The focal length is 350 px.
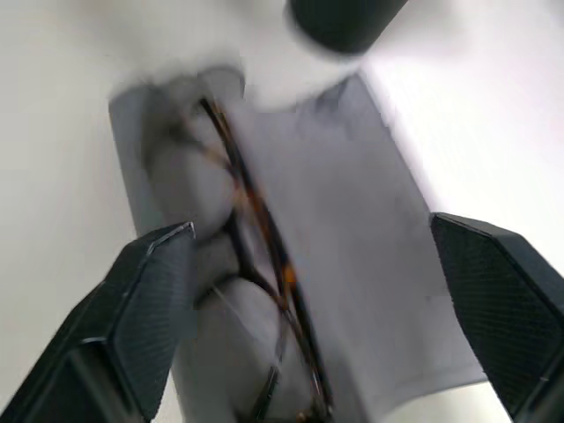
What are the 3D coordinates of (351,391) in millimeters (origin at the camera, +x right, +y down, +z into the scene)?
(26, 65, 125)

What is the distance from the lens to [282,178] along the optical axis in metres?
0.161

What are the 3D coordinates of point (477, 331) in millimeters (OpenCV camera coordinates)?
(45, 27, 79)

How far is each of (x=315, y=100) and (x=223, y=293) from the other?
0.373ft

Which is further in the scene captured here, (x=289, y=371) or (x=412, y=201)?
(x=412, y=201)

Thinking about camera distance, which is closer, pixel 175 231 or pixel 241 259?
pixel 175 231

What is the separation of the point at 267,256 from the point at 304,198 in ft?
0.115

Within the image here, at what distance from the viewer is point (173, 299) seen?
81 millimetres

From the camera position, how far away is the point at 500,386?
7.0 cm

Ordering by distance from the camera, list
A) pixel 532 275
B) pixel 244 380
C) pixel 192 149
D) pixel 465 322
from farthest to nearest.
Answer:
pixel 192 149, pixel 244 380, pixel 465 322, pixel 532 275

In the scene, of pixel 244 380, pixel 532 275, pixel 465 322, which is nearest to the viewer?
pixel 532 275

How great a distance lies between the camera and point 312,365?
0.123 meters

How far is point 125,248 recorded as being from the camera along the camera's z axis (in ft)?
0.242

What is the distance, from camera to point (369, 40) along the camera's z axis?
0.190 meters

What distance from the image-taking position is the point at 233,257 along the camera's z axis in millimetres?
135

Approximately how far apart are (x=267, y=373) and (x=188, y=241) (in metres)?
0.055

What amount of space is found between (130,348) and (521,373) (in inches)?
2.83

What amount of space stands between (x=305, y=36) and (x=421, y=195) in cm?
10.9

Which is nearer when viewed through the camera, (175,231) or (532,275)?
(532,275)

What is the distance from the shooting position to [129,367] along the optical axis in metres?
0.060

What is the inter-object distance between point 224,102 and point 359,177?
75mm

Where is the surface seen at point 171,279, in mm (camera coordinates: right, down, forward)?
(-25, 16, 81)

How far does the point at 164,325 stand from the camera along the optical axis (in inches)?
2.95
